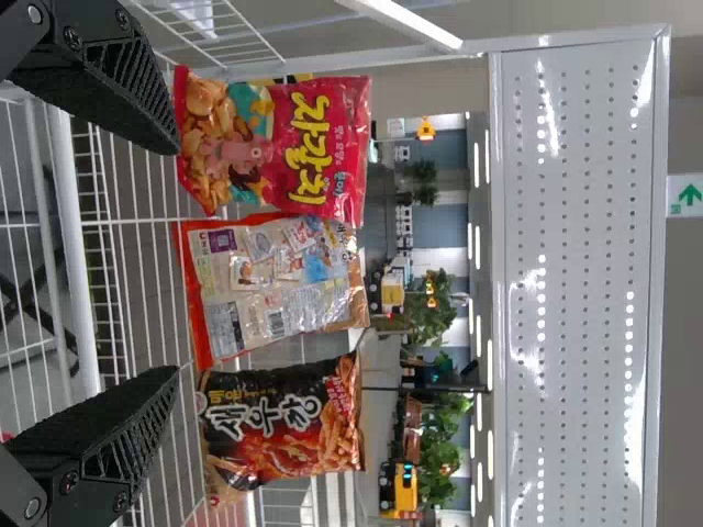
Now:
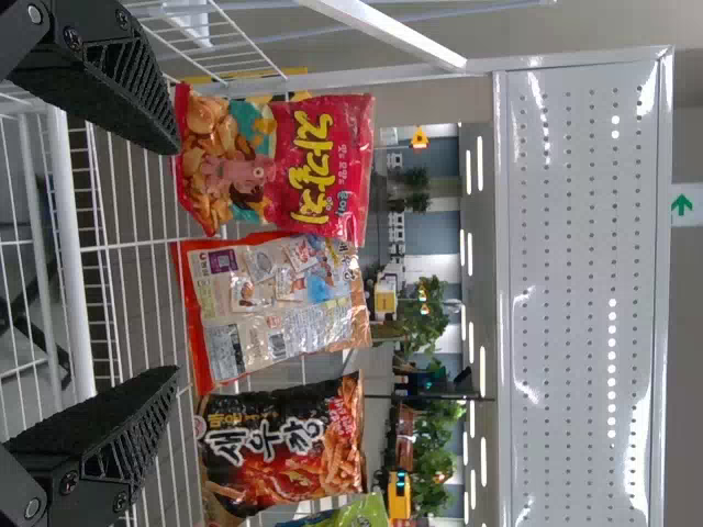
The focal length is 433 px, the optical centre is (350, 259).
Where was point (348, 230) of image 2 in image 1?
[346, 210]
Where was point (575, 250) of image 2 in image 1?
[570, 231]
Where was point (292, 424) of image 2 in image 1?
[291, 401]
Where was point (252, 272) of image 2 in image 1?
[251, 252]
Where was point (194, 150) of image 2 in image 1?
[194, 132]
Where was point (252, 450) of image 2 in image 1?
[251, 426]
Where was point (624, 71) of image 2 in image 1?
[620, 51]
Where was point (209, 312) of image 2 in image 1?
[209, 290]
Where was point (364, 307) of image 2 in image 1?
[362, 289]
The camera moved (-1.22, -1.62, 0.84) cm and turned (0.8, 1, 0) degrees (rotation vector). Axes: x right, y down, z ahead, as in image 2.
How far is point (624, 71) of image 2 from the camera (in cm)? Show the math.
Match in image 1: (620, 51)
Lens distortion: small
Corrected for the turn = (620, 51) rotated by (-0.8, -1, 0) degrees = (608, 61)
Disparity in x = 608 − 624 = -16 px
Pixels from centre = 608 − 350 = 258 px
Depth = (focal length × move right − pixels from centre × move ahead) / disparity = (433 × (-1.22) − 258 × 0.84) / (-16) = (-528.26 − 216.72) / (-16) = -744.98 / (-16) = 46.6 cm
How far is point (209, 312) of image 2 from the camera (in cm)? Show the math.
Match in image 1: (209, 290)
Lens distortion: small
Corrected for the turn = (209, 290) rotated by (-0.8, -1, 0) degrees = (200, 296)
Disparity in y = 296 − 312 = -16 px
Pixels from centre = 296 − 259 = 37 px
Depth = (focal length × move down − pixels from centre × move ahead) / disparity = (433 × (-1.62) − 37 × 0.84) / (-16) = (-701.46 − 31.08) / (-16) = -732.54 / (-16) = 45.8 cm
